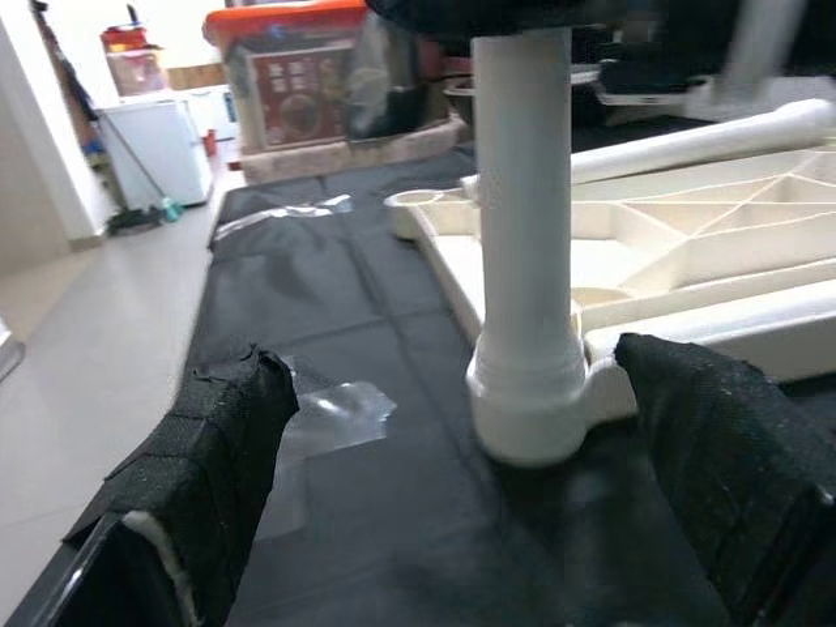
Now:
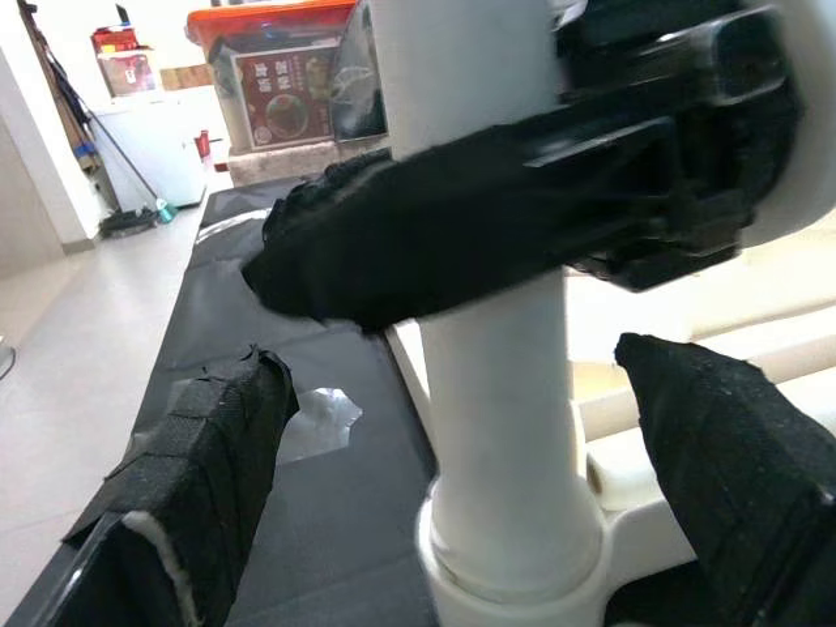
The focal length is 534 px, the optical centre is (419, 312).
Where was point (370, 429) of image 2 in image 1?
[405, 421]
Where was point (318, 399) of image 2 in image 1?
[351, 392]
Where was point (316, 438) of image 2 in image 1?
[351, 429]
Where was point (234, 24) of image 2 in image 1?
[250, 24]
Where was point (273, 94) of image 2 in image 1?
[287, 94]
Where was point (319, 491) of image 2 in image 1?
[360, 479]
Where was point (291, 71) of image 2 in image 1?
[306, 71]
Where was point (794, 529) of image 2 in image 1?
on the gripper
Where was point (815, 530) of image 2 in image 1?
on the gripper
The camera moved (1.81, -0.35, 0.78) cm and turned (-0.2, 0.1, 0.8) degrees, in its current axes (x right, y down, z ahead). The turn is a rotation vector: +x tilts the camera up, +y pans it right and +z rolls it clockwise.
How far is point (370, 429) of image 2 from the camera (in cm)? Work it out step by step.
In image 1: (405, 421)
Lens distortion: small
Corrected for the turn = (405, 421) rotated by (0.2, -0.1, -0.8) degrees = (406, 419)
Parallax in x = 406 - 370 = 36 px
Pixels from centre = 406 - 419 = -13 px
Depth = (focal length · move right - pixels from centre · move ahead) / parallax = (534 · 1.81 - (-13) · 0.78) / 36 = (966.54 - (-10.14)) / 36 = 976.68 / 36 = 27.1 cm
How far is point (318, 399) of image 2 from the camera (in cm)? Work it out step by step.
In image 1: (351, 392)
Lens distortion: small
Corrected for the turn = (351, 392) rotated by (0.2, -0.1, -0.8) degrees = (351, 391)
Parallax in x = 351 - 318 = 33 px
Pixels from centre = 351 - 419 = -68 px
Depth = (focal length · move right - pixels from centre · move ahead) / parallax = (534 · 1.81 - (-68) · 0.78) / 33 = (966.54 - (-53.04)) / 33 = 1019.58 / 33 = 30.9 cm
